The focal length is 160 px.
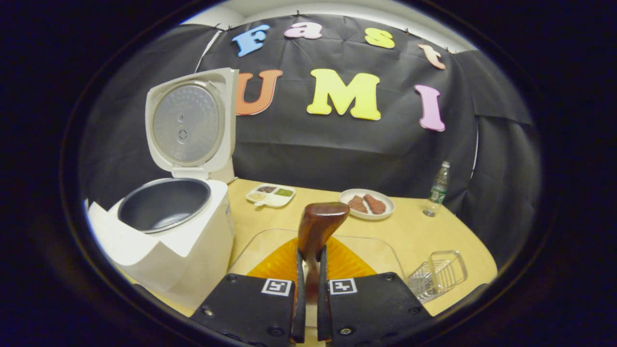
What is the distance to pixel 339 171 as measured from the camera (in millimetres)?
726

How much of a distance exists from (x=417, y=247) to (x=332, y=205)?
0.401 metres

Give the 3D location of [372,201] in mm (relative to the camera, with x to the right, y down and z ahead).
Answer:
(240, 109, 551)

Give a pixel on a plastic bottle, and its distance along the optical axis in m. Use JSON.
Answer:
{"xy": [438, 188], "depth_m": 0.401}

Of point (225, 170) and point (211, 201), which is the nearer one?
point (211, 201)

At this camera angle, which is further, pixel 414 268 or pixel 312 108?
pixel 312 108

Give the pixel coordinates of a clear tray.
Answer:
(381, 246)

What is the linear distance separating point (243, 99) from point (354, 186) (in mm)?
754

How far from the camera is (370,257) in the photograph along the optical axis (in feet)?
0.933

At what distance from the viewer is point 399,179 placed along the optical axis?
0.700 m

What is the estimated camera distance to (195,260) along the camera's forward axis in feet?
0.348

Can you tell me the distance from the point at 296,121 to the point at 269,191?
0.385 metres

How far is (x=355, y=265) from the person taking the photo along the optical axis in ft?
0.280

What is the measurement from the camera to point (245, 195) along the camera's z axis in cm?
54.8

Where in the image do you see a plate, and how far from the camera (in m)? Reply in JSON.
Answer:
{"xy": [383, 212], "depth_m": 0.479}

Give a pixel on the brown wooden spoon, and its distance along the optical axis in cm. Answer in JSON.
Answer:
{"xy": [320, 222], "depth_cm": 8.9}

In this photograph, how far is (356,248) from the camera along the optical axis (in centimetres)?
31.8

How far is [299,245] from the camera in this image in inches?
4.28

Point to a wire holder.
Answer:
(436, 274)

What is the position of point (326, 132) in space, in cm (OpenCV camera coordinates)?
(7.4, -23.1, 68.1)

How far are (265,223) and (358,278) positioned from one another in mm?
375

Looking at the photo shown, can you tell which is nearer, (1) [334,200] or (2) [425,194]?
(1) [334,200]

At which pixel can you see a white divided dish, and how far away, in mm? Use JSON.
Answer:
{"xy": [270, 195], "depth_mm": 555}
